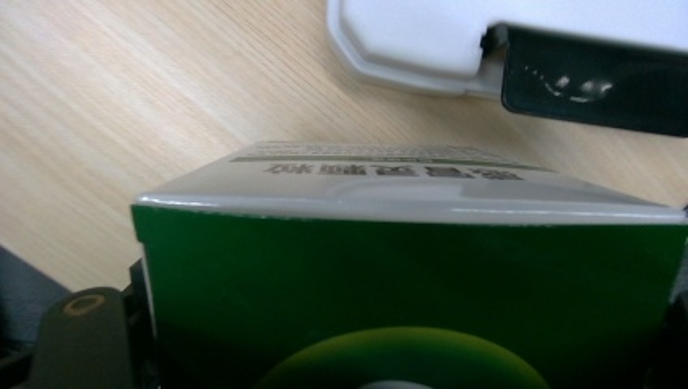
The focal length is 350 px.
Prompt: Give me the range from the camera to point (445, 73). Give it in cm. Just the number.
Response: 12.8

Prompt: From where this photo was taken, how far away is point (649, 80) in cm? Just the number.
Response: 11.3

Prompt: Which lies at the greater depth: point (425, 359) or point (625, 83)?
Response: point (625, 83)

